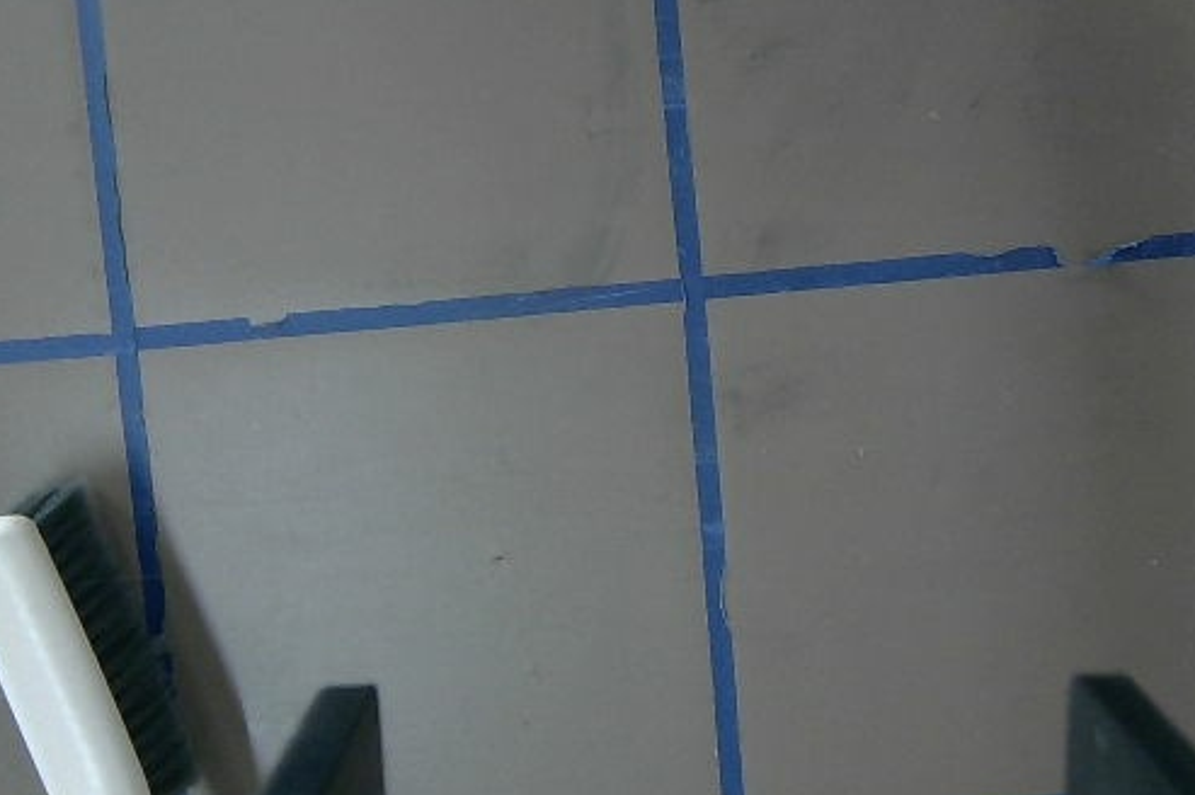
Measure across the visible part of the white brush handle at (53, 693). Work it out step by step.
Real size ≈ 3.7 cm
Edges: (12, 712), (101, 673)
Size in pixels = √((101 - 12)² + (712 - 673)²) = 97 px
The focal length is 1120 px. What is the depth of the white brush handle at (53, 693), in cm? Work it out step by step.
Distance from the camera = focal length · real size / size in pixels = 1120 · 3.7 / 97 = 42.7 cm
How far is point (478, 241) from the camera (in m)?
0.47
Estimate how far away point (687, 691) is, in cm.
48.5
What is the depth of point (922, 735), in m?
0.48
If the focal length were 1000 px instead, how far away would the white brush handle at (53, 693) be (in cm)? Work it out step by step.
Distance from the camera = focal length · real size / size in pixels = 1000 · 3.7 / 97 = 38.1 cm
